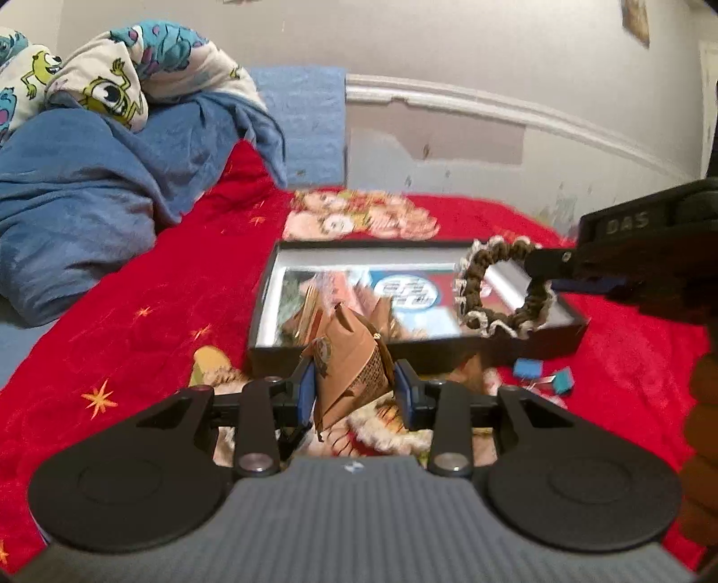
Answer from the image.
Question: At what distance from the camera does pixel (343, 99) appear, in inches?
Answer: Its depth is about 38.5 inches.

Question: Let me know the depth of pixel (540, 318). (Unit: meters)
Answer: The depth is 0.172 meters.

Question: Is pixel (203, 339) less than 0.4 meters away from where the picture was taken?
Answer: Yes.

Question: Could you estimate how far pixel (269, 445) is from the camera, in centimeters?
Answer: Approximately 6.6 centimeters.

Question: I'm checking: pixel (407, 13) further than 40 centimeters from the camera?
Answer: Yes.

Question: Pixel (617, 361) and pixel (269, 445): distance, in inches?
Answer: I'd say 14.6 inches.

